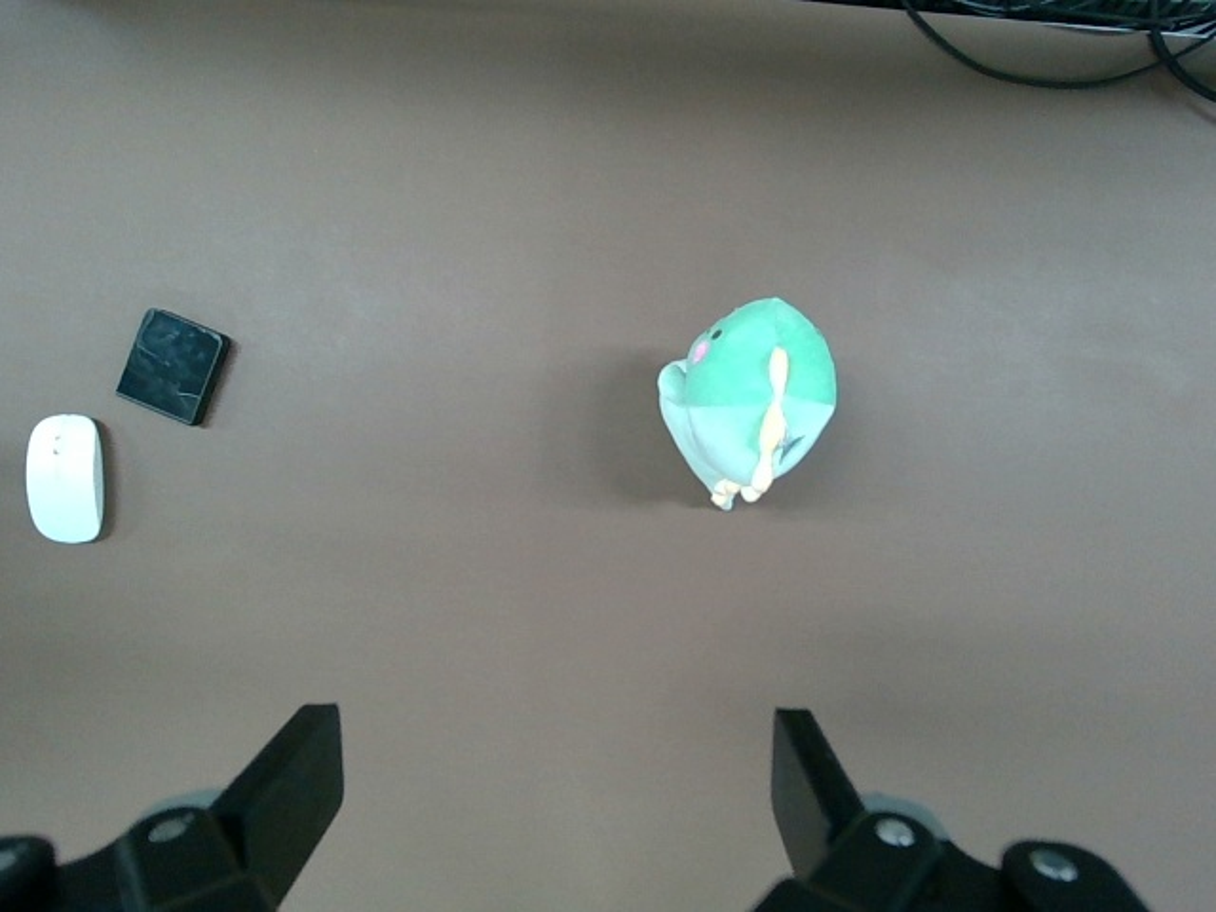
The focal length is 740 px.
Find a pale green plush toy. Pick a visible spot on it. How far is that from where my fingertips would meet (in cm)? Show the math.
Where the fingertips would meet: at (564, 726), depth ~ 16.4 cm
Pale green plush toy: at (749, 399), depth ~ 47.7 cm
Forward = object depth - fingertip depth = 47.7 - 16.4 = 31.3 cm
Right of the fingertips ~ 9.9 cm
Down from the fingertips ~ -9.8 cm
Distance = sqrt(forward**2 + right**2 + down**2) = sqrt(31.3**2 + 9.9**2 + (-9.8)**2) = 34.3 cm
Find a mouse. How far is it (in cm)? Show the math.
Location: (65, 483)
Opposite edges: (65, 415), (65, 542)
Size in pixels = 542 - 415 = 127 px
Physical size ~ 11.3 cm
Distance = focal length * physical size / size in pixels = 740 * 11.3 / 127 = 65.8 cm
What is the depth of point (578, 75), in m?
0.642
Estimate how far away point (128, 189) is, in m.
0.643
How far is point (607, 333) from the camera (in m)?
0.653
